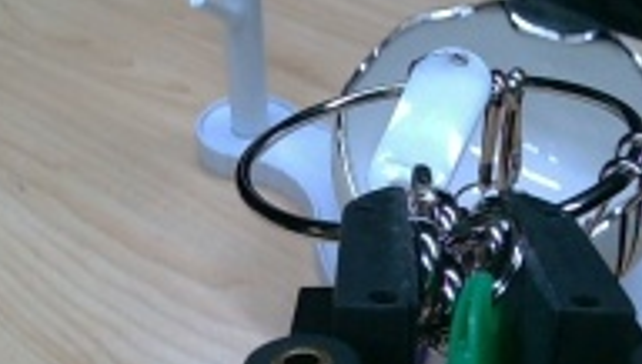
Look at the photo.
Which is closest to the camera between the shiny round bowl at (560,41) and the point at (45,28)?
The shiny round bowl at (560,41)

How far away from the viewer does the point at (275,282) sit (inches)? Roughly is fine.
About 13 inches

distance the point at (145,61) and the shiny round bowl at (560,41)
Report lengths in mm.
About 289 millimeters

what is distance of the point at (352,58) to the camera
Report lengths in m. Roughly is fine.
About 0.49 meters

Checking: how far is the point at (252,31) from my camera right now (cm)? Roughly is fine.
About 36 centimeters

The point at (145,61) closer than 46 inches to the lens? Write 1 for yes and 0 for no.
1

